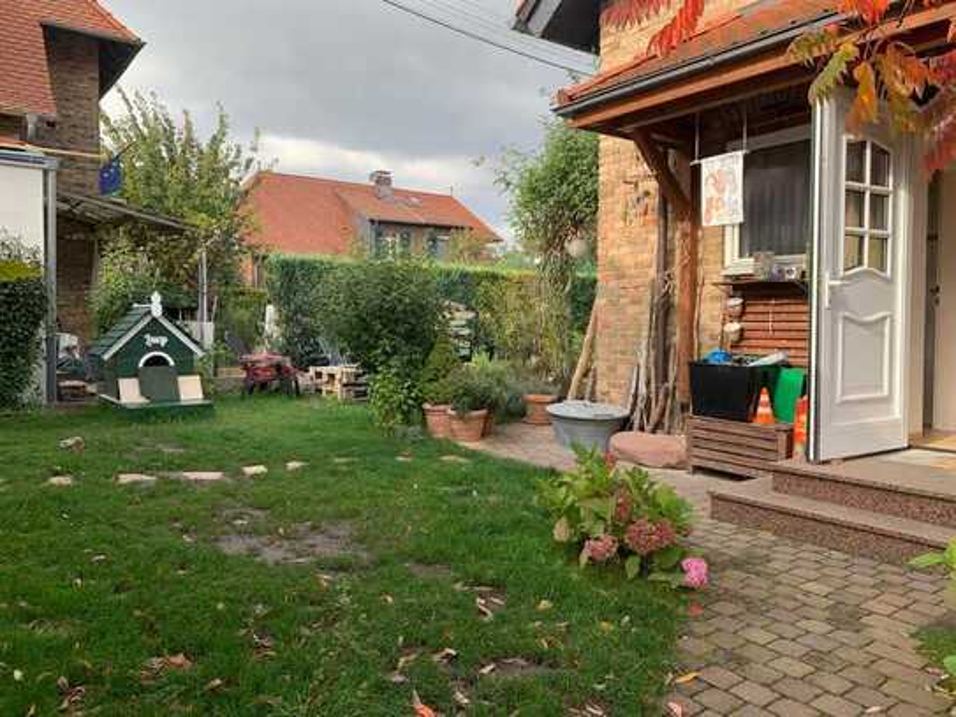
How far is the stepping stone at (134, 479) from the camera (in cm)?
535.2
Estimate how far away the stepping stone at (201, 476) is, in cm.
558.4
